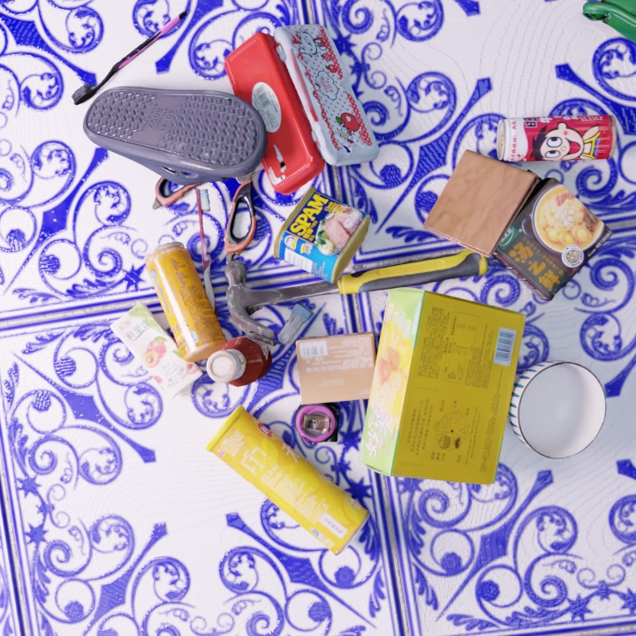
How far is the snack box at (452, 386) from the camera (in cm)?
94.2
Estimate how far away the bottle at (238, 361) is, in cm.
94.8
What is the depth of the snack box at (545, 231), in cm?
99.6
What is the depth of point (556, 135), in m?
0.961
